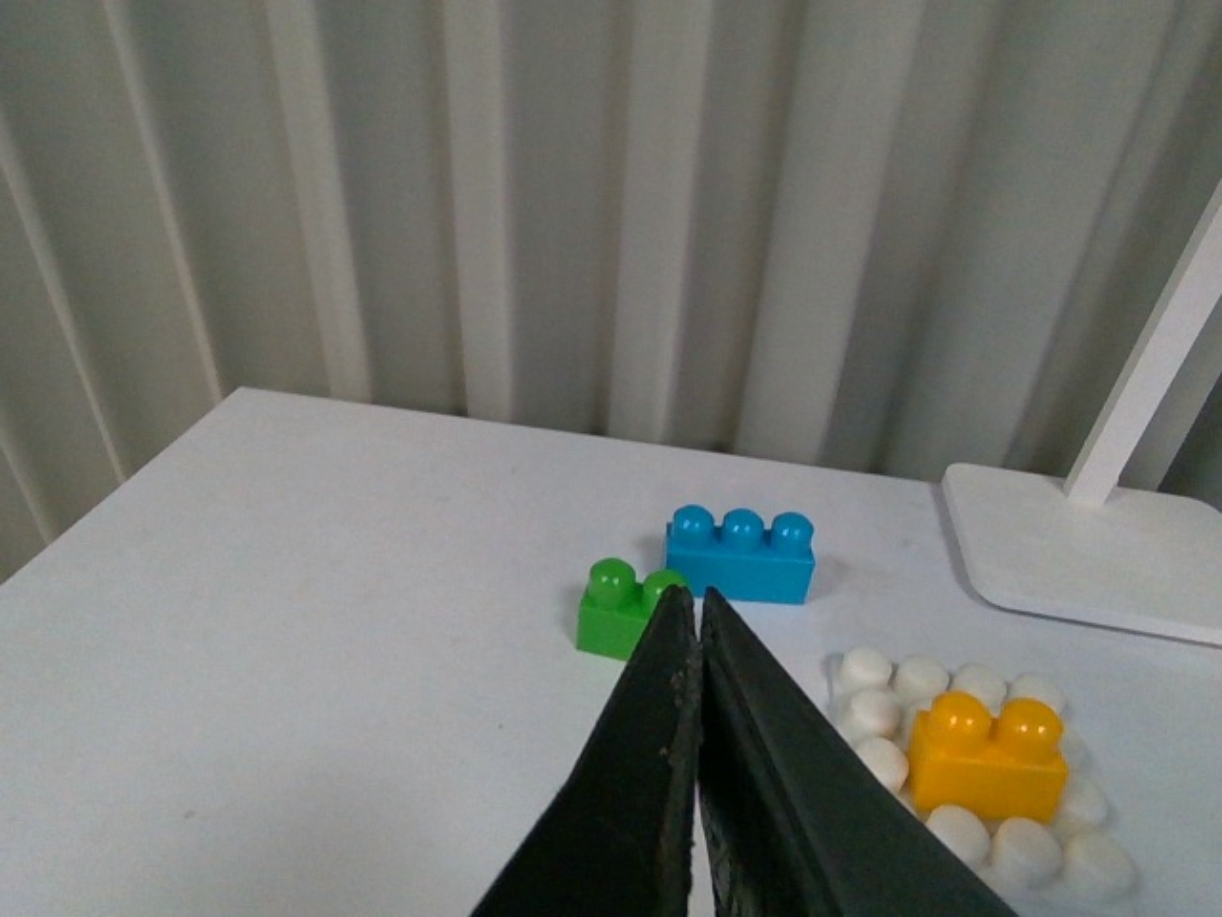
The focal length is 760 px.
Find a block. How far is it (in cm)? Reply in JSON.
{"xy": [988, 755], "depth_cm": 35.5}
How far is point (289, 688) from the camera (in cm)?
43.1
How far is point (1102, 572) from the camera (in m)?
0.531
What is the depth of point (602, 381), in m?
0.721
